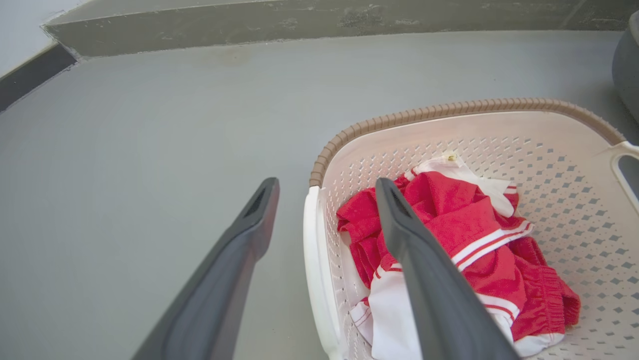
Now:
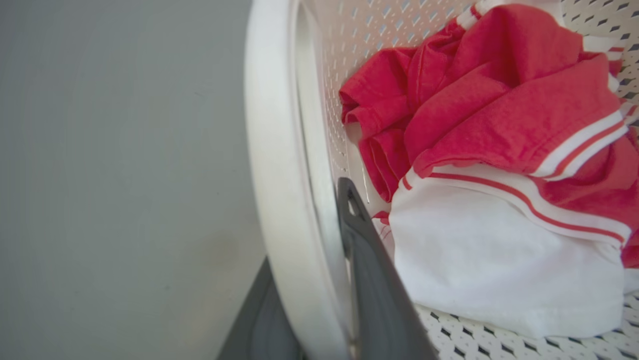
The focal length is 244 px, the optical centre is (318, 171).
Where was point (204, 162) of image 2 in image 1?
out of view
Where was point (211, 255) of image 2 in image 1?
out of view
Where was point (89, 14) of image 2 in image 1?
[86, 178]
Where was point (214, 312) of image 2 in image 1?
out of view
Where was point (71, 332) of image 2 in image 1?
out of view
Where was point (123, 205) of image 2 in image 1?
out of view
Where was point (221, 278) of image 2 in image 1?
out of view
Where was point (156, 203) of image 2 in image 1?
out of view
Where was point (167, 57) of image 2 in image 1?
[161, 251]
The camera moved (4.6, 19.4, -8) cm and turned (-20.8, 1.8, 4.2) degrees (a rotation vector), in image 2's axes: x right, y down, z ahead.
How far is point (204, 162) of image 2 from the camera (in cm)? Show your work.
Match in image 1: out of view, so can't triangulate
Depth by eye ≈ 38.5 cm
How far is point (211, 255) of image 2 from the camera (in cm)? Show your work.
Match in image 1: out of view, so can't triangulate
Depth by eye ≈ 36.3 cm
